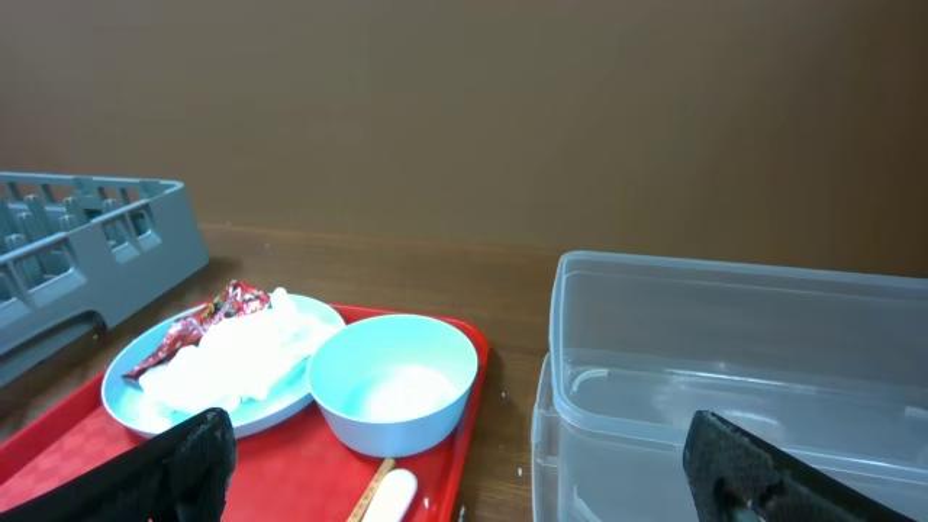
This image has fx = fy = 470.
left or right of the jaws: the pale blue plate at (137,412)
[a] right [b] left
[b]
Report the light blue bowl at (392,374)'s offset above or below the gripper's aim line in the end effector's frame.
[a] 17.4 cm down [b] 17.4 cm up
[a]
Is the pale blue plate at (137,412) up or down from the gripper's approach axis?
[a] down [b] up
[a]
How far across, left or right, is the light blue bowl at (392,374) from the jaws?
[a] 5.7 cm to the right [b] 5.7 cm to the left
[b]
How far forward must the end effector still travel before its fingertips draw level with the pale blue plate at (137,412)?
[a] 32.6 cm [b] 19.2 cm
[b]
